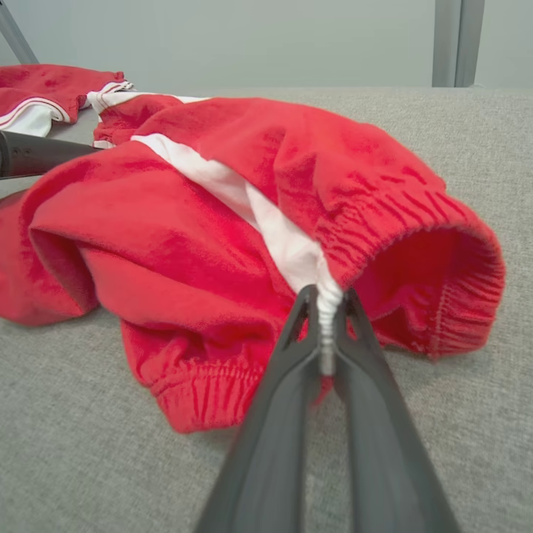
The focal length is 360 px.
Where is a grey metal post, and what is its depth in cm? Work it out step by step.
Pixel: (466, 40)
Opposite edges: (433, 42), (479, 44)
Apparent span = √((479 - 433)² + (44 - 42)²) = 46 px
Actual span ≈ 6.6 cm
Depth = focal length × actual span / apparent span = 360 × 6.6 / 46 = 51.7 cm
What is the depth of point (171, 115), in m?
0.20
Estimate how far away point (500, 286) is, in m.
0.10
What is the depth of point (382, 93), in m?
0.31
